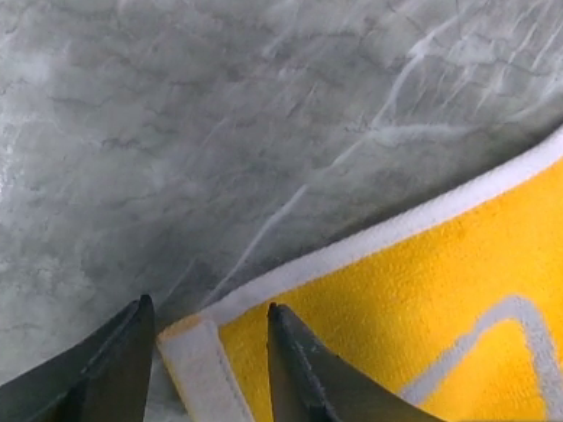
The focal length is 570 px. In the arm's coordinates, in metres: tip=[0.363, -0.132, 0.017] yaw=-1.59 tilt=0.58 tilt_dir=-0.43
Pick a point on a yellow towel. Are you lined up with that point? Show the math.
Yellow towel: pixel (530, 296)
Spot straight below the gripper: (204, 305)
Error right in the image ≈ 0.092 m
Error up in the image ≈ 0.000 m
Image right, in the arm's axes = (cos(yaw), sin(yaw)) = (cos(-1.59), sin(-1.59)) = (-0.019, -1.000)
Image up, in the arm's axes = (-sin(yaw), cos(yaw)) = (1.000, -0.019)
Move = error right × image right + error up × image up = 0.092 × (-0.019, -1.000) + 0.000 × (1.000, -0.019) = (-0.002, -0.092) m
New position = tip + move = (0.363, -0.132) + (-0.002, -0.092) = (0.361, -0.224) m
Distance to move = √((-0.002)² + (-0.092)²) = 0.092 m
Lined up (within 0.02 m)? 0.092 ≥ 0.02, so no
